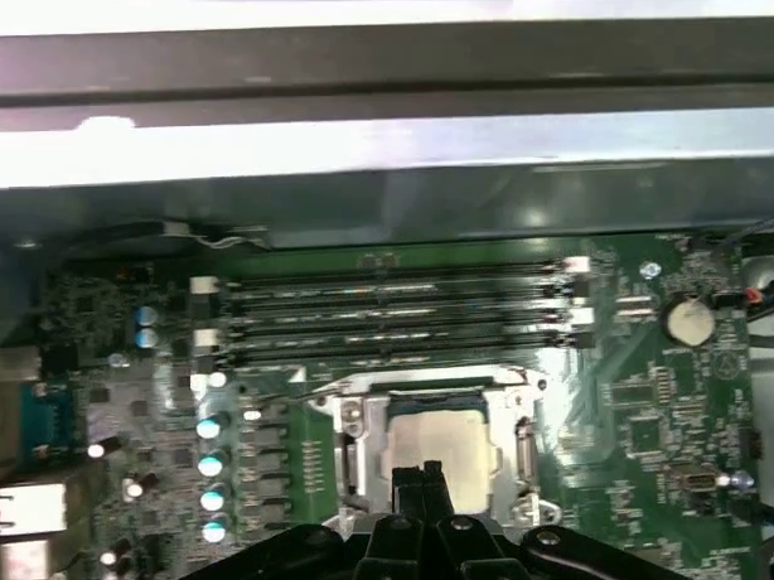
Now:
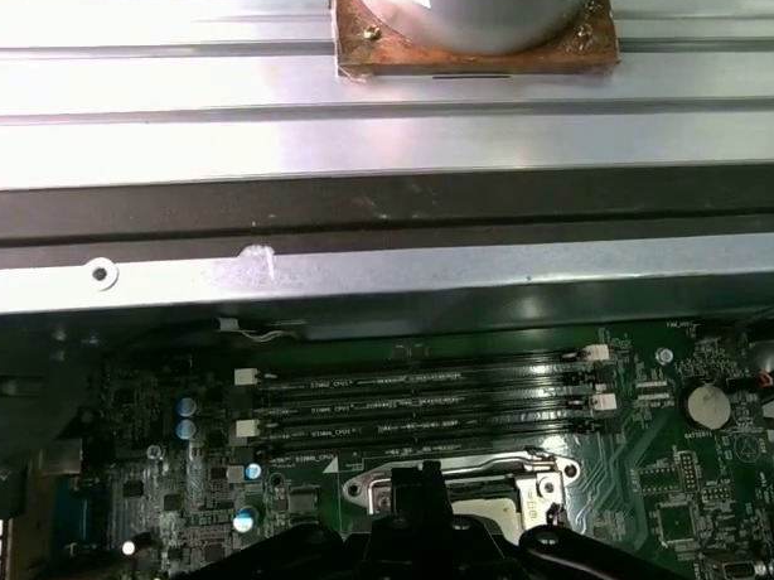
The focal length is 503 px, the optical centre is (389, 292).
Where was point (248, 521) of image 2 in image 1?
[215, 427]
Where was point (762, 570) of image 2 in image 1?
[723, 481]
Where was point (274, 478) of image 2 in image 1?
[239, 387]
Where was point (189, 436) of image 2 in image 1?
[151, 345]
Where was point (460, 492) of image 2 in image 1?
[427, 403]
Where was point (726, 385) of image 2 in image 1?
[713, 301]
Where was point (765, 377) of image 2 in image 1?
[753, 294]
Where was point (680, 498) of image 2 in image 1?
[651, 413]
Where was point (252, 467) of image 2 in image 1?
[216, 375]
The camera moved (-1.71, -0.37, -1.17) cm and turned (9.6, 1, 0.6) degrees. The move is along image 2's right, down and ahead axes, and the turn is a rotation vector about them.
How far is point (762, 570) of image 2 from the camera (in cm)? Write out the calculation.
Match in image 1: (723, 481)
Lens distortion: small
Corrected for the turn = (723, 481) rotated by (-9.6, -1, -0.6) degrees = (740, 578)
Disparity in x = 740 − 762 = -22 px
Pixels from centre = 740 − 389 = 351 px
Depth = (focal length × move right − pixels from centre × move ahead) ÷ disparity = (503 × (-1.71) − 351 × (-1.17)) ÷ (-22) = (-860.13 − (-410.67)) ÷ (-22) = -449.46 ÷ (-22) = 20.4 cm
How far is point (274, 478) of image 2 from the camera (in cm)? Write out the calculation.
Match in image 1: (239, 387)
Lens distortion: small
Corrected for the turn = (239, 387) rotated by (-9.6, -1, -0.6) degrees = (223, 481)
Disparity in x = 223 − 274 = -51 px
Pixels from centre = 223 − 389 = -166 px
Depth = (focal length × move right − pixels from centre × move ahead) ÷ disparity = (503 × (-1.71) − (-166) × (-1.17)) ÷ (-51) = (-860.13 − 194.22) ÷ (-51) = -1054.35 ÷ (-51) = 20.7 cm
